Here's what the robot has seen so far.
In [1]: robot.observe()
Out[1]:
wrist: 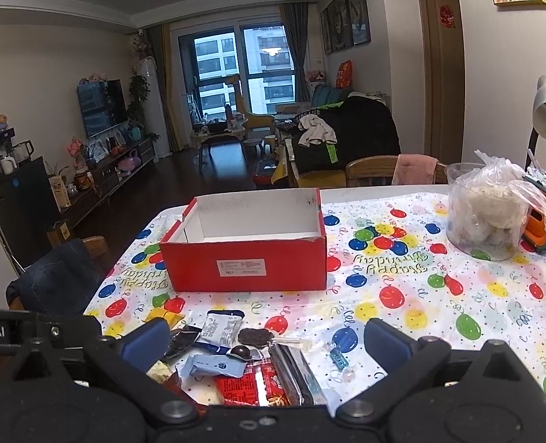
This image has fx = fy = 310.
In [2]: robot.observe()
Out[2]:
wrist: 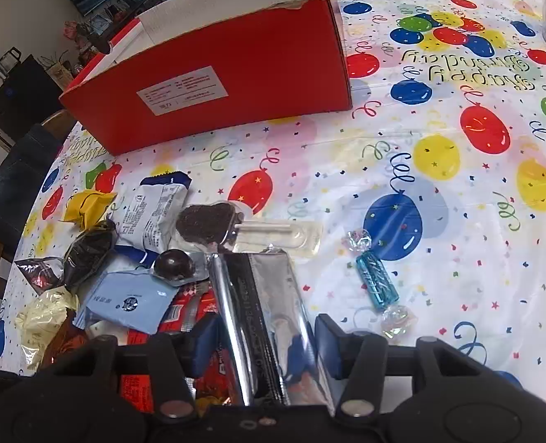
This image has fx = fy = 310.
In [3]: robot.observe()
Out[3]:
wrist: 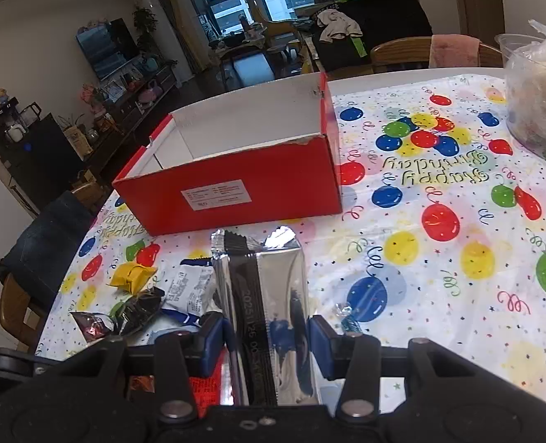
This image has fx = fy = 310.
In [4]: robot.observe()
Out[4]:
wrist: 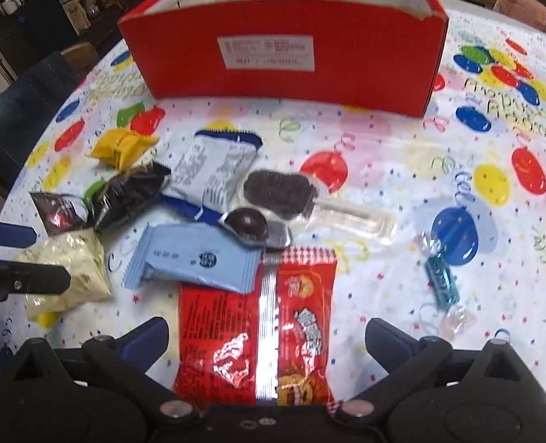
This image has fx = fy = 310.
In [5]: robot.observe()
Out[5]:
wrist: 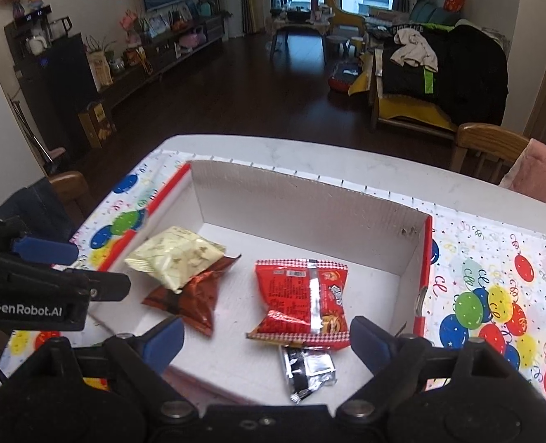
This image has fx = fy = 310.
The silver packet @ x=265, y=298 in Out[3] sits 134 mm from the camera.
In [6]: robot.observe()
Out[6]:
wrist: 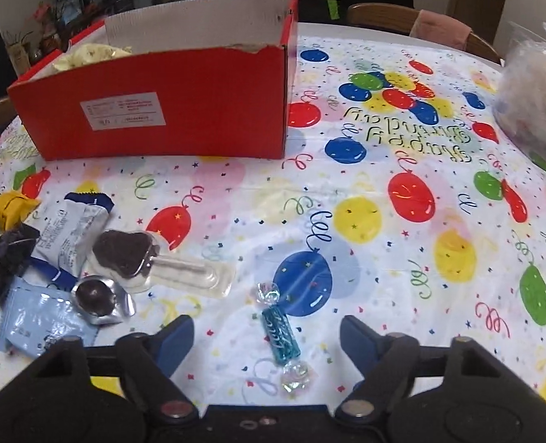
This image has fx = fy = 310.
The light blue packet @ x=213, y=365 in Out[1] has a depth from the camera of 360 mm.
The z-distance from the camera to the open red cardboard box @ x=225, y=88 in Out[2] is 241 mm.
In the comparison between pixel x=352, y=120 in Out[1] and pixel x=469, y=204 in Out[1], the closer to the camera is pixel x=469, y=204 in Out[1].
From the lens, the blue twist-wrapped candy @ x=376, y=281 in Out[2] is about 165 mm away.
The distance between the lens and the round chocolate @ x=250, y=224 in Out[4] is 195 mm.
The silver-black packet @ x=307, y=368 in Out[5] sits 265 mm from the camera.
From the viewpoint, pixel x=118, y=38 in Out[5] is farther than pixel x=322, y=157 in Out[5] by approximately 1828 mm.
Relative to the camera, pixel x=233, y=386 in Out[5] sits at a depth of 272 mm.
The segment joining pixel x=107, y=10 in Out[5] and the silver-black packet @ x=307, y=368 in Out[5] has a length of 3252 mm.
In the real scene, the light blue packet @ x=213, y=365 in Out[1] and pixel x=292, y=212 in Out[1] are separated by 399 mm, point to point.
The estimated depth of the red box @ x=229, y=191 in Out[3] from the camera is 350 mm.
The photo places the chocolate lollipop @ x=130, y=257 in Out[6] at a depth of 201 mm.
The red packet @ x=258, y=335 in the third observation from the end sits 149 mm from the camera.
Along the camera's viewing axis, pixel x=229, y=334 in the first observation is 422 mm out.
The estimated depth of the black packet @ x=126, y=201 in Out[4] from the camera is 213 mm.
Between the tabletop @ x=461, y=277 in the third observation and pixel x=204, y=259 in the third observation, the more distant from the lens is pixel x=204, y=259 in the third observation.
